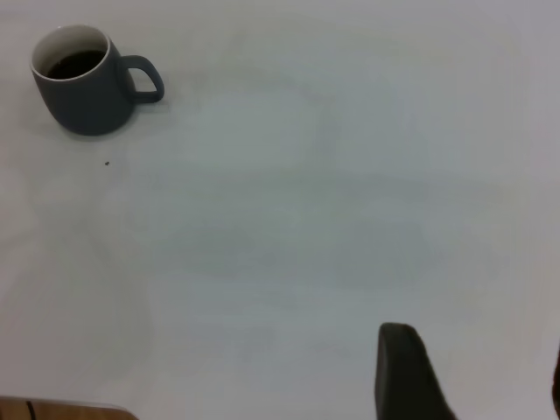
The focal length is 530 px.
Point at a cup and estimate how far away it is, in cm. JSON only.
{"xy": [90, 95], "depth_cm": 55.0}
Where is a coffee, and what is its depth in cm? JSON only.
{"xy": [73, 66], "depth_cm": 59.0}
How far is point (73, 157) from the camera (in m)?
0.586
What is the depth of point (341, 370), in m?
0.470
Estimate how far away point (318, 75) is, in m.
0.633
